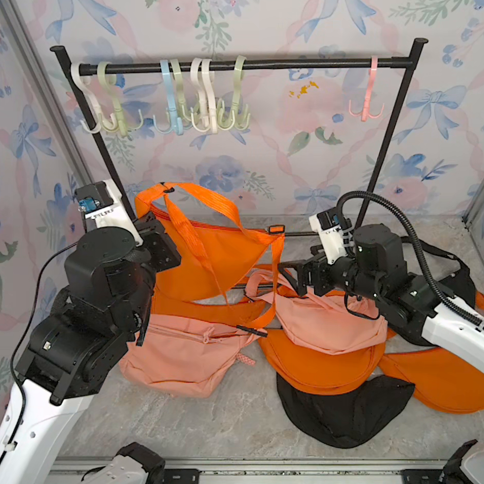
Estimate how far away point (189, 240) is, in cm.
63.5
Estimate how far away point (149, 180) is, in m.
1.17
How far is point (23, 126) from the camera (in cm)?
87.2
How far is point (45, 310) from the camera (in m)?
0.95
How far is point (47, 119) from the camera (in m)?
0.96
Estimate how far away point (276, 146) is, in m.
1.08
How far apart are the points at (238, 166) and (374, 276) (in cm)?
65.2
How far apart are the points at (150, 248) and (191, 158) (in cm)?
65.7
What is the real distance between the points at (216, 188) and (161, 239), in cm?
72.0
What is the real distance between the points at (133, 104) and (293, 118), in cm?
41.3
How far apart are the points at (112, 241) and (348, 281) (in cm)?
39.0
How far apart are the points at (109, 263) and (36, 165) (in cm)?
72.0
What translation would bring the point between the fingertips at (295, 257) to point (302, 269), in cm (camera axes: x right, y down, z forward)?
0.3, 2.0, -10.5
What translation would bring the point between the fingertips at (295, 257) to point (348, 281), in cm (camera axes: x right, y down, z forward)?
7.9, 3.9, -11.6
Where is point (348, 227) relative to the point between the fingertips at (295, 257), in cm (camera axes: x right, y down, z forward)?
7.8, -5.1, -11.8
